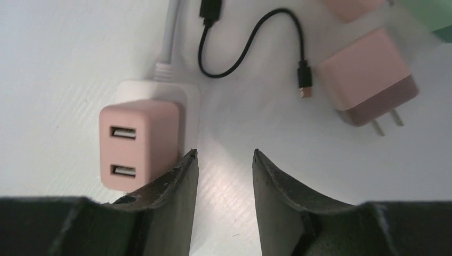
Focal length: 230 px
<question>For a vector drawn from the pink adapter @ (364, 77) to the white power strip in image coordinates, does its horizontal component point right or left?</question>
<answer>left</answer>
<question>From the camera's perspective, should a hand pushing the white power strip sideways toward the gripper start on its left or right side?</question>
<answer>left</answer>
<question>Which side of centre would the pink adapter appear on in a copy of this photo wrongly mirrored left-to-right twice, right or left?</question>
<answer>right</answer>
